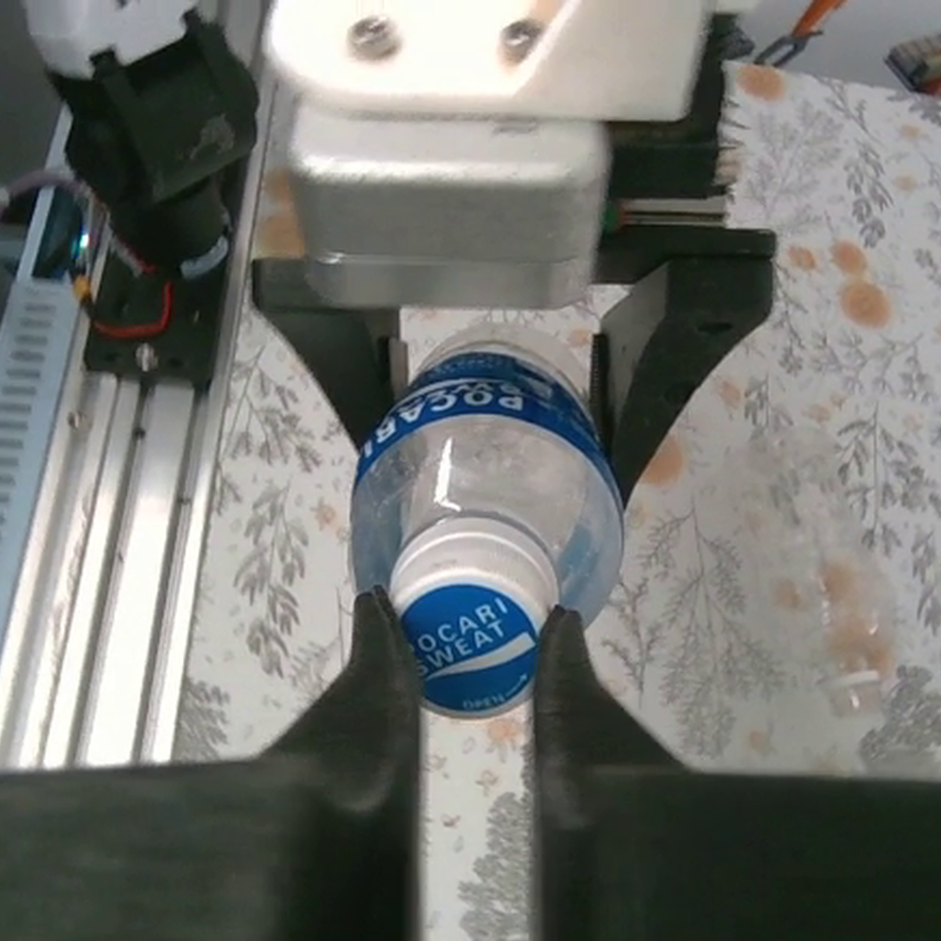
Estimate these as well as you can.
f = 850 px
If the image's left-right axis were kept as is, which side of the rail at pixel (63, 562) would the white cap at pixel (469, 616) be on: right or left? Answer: right
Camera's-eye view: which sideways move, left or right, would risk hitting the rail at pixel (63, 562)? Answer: left
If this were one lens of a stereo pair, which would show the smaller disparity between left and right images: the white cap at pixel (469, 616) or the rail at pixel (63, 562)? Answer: the rail
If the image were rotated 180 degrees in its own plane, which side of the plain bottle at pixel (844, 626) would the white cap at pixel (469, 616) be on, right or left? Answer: right
